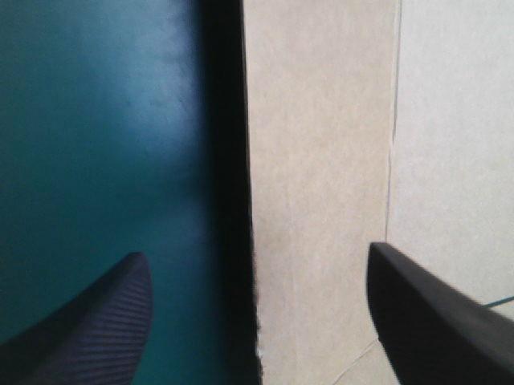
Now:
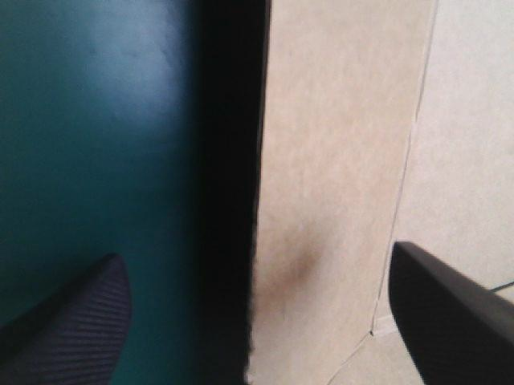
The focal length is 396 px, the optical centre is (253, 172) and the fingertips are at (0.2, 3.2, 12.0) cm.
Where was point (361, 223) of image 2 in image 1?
[349, 232]
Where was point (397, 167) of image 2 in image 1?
[380, 184]
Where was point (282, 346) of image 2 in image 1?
[286, 330]
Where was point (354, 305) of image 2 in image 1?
[355, 307]
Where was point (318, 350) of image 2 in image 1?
[322, 342]
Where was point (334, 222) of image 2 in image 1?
[322, 229]
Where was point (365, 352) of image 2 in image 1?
[372, 356]
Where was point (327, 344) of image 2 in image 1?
[331, 339]
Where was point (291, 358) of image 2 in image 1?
[295, 344]
